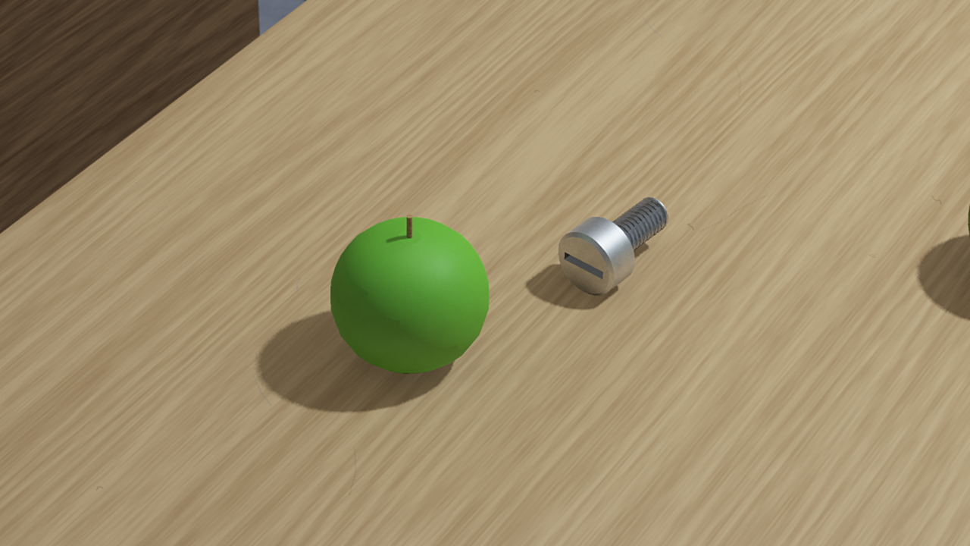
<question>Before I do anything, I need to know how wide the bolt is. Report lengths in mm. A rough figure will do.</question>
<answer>26 mm.</answer>
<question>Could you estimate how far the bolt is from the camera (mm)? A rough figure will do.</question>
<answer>1008 mm.</answer>
